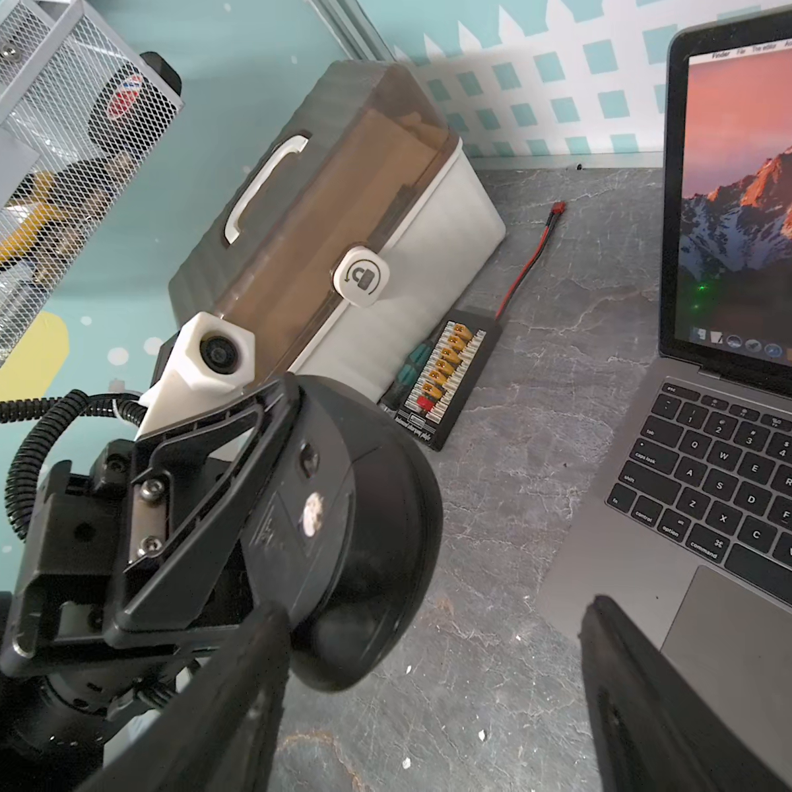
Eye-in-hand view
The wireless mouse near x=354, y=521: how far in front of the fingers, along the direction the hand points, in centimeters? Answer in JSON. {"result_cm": 1}
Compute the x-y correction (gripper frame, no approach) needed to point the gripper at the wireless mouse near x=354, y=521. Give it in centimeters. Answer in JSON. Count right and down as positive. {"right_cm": -2, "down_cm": -2}
